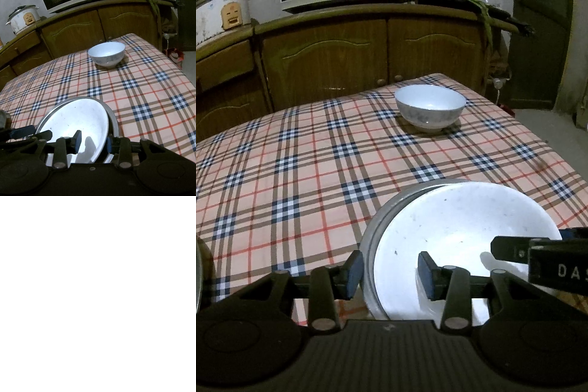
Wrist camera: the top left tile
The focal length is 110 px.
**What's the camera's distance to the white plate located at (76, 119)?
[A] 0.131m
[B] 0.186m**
B

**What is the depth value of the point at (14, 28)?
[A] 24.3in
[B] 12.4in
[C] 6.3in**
A

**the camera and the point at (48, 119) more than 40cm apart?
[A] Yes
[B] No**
B

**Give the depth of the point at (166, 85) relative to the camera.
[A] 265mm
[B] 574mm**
A

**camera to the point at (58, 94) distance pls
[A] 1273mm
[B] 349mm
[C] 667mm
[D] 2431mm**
B

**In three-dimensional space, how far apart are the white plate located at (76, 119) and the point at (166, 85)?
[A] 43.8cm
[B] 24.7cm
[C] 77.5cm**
B

